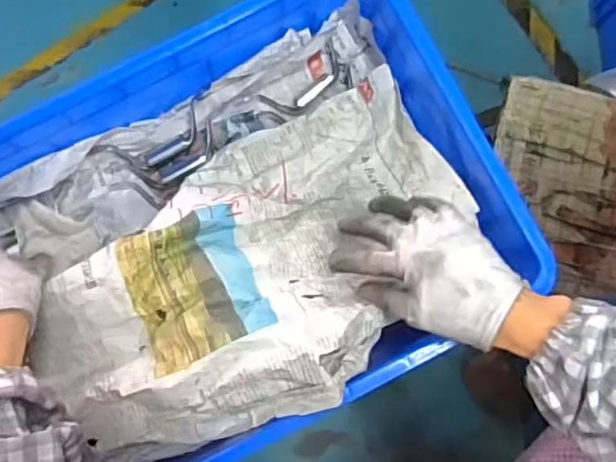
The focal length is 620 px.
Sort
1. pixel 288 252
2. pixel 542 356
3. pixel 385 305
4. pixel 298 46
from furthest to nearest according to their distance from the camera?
pixel 298 46 → pixel 288 252 → pixel 385 305 → pixel 542 356

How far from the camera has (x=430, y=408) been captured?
3.926 feet

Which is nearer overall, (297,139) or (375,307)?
(375,307)

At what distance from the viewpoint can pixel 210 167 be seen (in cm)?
60.9

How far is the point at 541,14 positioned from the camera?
1.30 metres

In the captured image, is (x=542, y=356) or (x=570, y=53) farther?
(x=570, y=53)

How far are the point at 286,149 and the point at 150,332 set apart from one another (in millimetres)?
218

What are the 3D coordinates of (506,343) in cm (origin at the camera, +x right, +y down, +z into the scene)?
(13.9, 7.9, 44.6)

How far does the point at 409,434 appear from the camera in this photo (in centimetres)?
120.2

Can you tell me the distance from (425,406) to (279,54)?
809 millimetres

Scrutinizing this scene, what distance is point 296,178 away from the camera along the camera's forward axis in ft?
1.97

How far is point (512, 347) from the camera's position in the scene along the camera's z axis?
1.454 feet

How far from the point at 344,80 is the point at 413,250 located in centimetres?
25.5

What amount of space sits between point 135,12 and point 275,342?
3.266 feet

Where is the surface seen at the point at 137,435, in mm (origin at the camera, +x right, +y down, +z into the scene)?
(-145, 173, 512)

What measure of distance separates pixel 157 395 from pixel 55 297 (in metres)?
0.12

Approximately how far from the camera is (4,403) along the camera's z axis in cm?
39.7

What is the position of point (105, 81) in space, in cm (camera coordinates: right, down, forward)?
(-18.0, -13.2, 53.9)

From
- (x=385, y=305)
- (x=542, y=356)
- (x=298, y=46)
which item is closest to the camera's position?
(x=542, y=356)

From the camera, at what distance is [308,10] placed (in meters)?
0.62

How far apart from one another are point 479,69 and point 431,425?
708 mm

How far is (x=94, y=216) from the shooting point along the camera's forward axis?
2.007 ft

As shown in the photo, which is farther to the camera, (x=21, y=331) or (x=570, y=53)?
(x=570, y=53)
